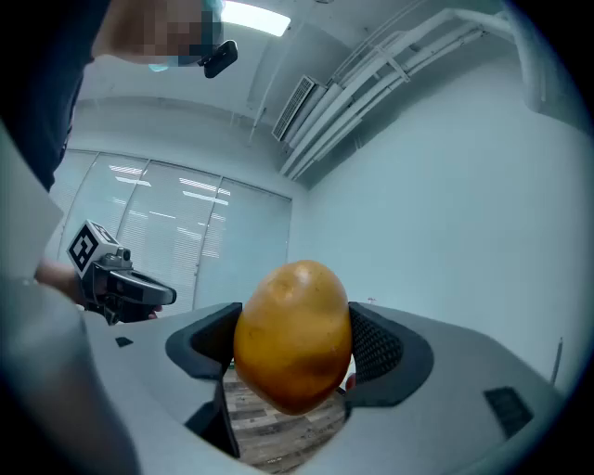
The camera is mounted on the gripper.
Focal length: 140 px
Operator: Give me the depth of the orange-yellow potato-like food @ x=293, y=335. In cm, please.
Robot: 5.2 centimetres
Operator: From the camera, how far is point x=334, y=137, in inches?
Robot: 59.6 inches
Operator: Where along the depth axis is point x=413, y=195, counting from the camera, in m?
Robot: 0.882 metres
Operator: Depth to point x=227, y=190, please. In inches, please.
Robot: 69.9 inches
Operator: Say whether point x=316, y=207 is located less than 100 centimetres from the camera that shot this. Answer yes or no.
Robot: No
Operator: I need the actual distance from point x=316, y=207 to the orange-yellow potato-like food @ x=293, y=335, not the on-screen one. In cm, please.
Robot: 211.9 centimetres
